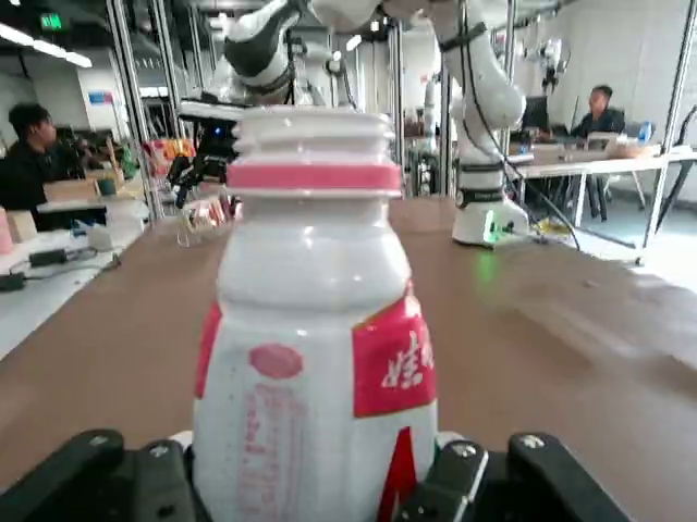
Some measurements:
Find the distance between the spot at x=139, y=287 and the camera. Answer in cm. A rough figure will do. roughly 94 cm
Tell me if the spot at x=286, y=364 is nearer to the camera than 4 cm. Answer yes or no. no
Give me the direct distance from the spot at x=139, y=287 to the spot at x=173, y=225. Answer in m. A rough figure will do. roughly 0.62 m
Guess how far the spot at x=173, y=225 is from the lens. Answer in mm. roughly 1510 mm
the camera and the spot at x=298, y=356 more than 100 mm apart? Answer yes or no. no
